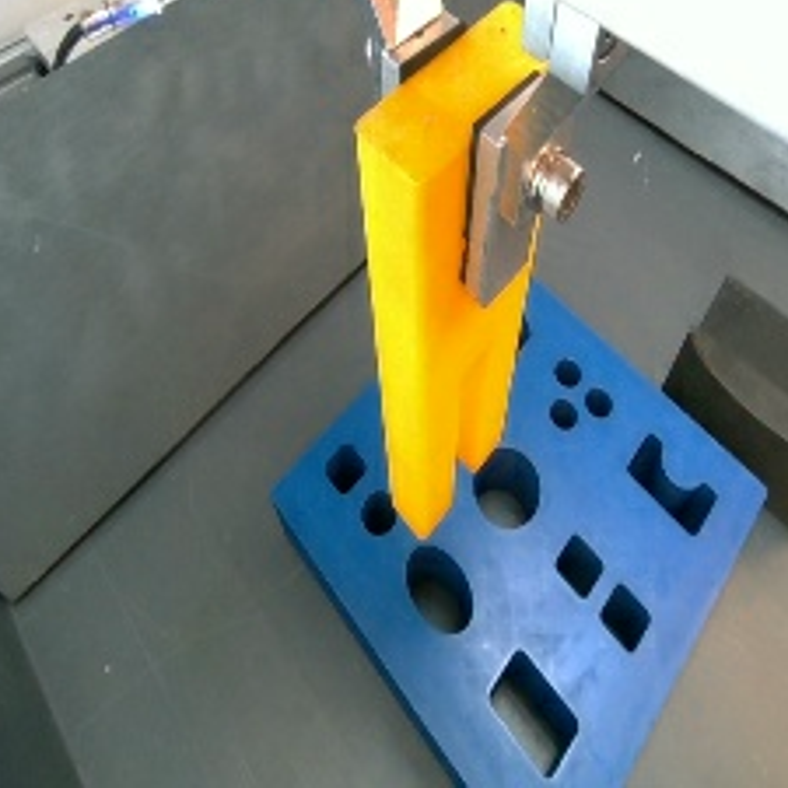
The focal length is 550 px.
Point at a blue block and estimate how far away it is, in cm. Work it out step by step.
Pixel: (541, 635)
Edges: (392, 689), (674, 407)
Size in the image = √((674 - 392)² + (689 - 407)²) = 399 px
True size ≈ 23.2 cm
Distance = focal length × true size / size in the image = 550 × 23.2 / 399 = 32.0 cm
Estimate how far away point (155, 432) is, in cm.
40.4
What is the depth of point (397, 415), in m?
0.185
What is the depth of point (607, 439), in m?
0.366
